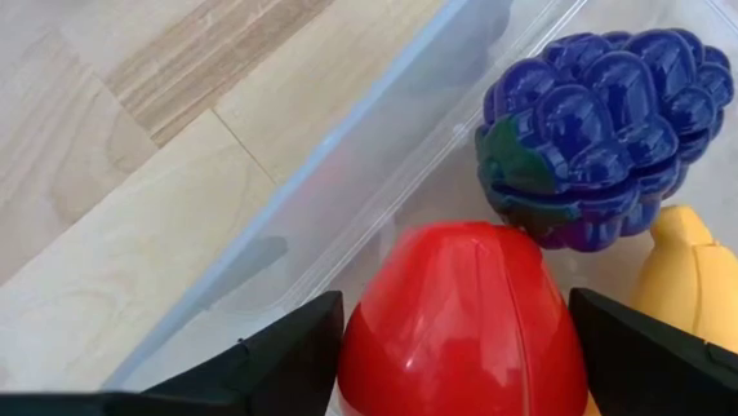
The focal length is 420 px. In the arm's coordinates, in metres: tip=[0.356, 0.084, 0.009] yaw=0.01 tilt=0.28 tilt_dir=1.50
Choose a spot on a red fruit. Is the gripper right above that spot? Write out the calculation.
Red fruit: pixel (458, 348)
Where the gripper would land: (455, 305)
Error right in the image ≈ -0.003 m
Error up in the image ≈ 0.000 m
Image right, in the arm's axes = (cos(yaw), sin(yaw)) = (cos(0.01), sin(0.01)) = (1.000, 0.010)
Image up, in the arm's axes = (-sin(yaw), cos(yaw)) = (-0.010, 1.000)
Move = error right × image right + error up × image up = -0.003 × (1.000, 0.010) + 0.000 × (-0.010, 1.000) = (-0.003, 0.000) m
Target = tip + move = (0.356, 0.084) + (-0.003, 0.000) = (0.353, 0.084) m
Distance to move = √((-0.003)² + 0.000²) = 0.003 m
Lined up (within 0.02 m)? 0.003 < 0.02, so yes
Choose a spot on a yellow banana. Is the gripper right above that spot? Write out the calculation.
Yellow banana: pixel (703, 297)
Where the gripper would land: (455, 305)
Error right in the image ≈ 0.056 m
Error up in the image ≈ 0.004 m
Image right, in the arm's axes = (cos(yaw), sin(yaw)) = (cos(0.01), sin(0.01)) = (1.000, 0.010)
Image up, in the arm's axes = (-sin(yaw), cos(yaw)) = (-0.010, 1.000)
Move = error right × image right + error up × image up = 0.056 × (1.000, 0.010) + 0.004 × (-0.010, 1.000) = (0.056, 0.005) m
Target = tip + move = (0.356, 0.084) + (0.056, 0.005) = (0.412, 0.089) m
Distance to move = √(0.056² + 0.005²) = 0.056 m
Lined up (within 0.02 m)? 0.056 ≥ 0.02, so no
